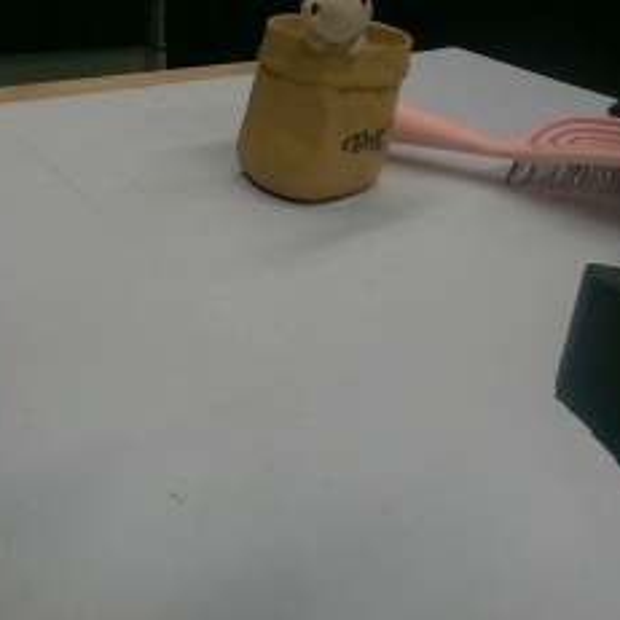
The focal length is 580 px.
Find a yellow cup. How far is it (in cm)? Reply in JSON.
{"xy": [315, 138], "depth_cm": 28.4}
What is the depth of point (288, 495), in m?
0.160
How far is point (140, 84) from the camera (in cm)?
46.7
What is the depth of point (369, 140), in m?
0.295
